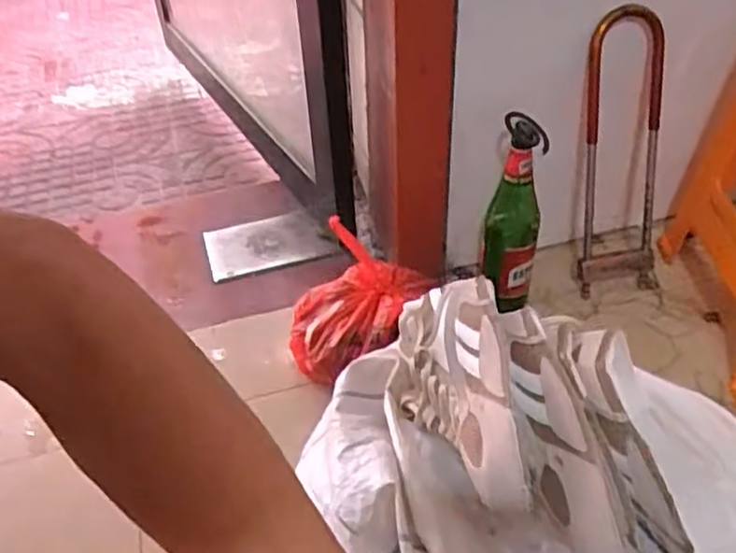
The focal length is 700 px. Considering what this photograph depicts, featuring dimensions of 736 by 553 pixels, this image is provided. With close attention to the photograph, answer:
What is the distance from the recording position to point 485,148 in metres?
1.14

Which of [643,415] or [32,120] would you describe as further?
[32,120]

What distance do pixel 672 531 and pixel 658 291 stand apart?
0.48m

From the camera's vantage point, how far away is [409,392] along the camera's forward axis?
0.72 m

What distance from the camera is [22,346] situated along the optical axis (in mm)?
231

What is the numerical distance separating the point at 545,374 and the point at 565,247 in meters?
0.47

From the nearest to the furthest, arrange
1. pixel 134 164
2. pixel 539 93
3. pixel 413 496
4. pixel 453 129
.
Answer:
pixel 413 496
pixel 539 93
pixel 453 129
pixel 134 164

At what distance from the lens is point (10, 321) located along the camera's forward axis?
232 millimetres

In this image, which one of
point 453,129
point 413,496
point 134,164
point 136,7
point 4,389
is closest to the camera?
point 413,496

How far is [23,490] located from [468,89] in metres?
0.79

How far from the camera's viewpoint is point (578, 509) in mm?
572

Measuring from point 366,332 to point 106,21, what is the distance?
113.3 centimetres

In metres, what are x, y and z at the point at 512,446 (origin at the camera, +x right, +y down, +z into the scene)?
(0.114, 0.134, 0.555)

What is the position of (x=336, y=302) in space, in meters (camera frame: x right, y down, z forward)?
(-0.040, 0.032, 0.889)

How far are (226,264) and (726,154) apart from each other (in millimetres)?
716

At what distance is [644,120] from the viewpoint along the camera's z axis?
100.6cm

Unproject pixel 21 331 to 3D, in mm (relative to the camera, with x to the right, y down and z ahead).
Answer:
(-114, 18, 232)

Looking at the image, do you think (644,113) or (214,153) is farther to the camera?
(214,153)

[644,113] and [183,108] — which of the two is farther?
[183,108]

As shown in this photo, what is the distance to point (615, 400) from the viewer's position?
59.3 centimetres

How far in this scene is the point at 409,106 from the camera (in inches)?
42.06

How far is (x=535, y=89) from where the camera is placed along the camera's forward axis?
99.5cm

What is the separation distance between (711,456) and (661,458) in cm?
4.4
